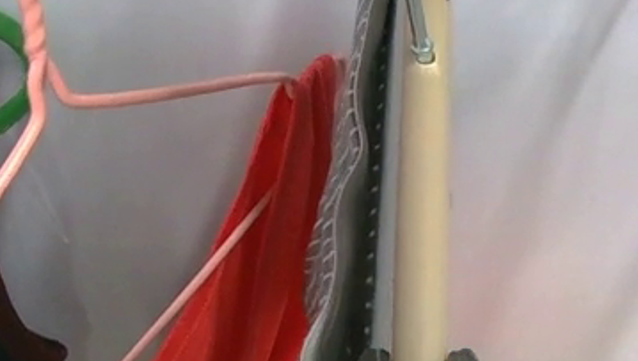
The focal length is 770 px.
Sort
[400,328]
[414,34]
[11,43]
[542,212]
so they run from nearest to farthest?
[400,328]
[414,34]
[11,43]
[542,212]

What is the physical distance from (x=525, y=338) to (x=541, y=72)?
0.249m

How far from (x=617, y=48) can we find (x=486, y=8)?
0.080 metres

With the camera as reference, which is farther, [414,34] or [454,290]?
[454,290]

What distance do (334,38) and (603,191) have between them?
0.204 metres

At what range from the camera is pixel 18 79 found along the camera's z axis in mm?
423

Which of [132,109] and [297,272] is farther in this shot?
[132,109]

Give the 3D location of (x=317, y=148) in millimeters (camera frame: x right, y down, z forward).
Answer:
(1, -15, 389)

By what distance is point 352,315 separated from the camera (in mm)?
172

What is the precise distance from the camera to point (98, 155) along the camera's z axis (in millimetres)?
473

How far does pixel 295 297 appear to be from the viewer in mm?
428

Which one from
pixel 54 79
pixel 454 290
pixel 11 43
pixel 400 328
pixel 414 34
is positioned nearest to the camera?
pixel 400 328

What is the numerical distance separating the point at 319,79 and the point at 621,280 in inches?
12.01

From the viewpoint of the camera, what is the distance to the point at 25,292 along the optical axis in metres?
0.539

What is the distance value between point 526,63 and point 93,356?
1.250 ft

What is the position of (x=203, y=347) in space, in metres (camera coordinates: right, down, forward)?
(-0.053, 0.078, 0.361)

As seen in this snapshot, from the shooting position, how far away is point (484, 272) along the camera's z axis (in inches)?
21.08

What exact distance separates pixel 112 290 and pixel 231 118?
6.64 inches

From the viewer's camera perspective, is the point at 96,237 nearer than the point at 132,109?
No

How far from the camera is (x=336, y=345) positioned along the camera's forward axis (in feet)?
0.560

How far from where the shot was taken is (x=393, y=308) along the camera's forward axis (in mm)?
143

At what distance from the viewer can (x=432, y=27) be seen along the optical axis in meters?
0.166

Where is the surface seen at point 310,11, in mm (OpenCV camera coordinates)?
(-3, -86, 410)
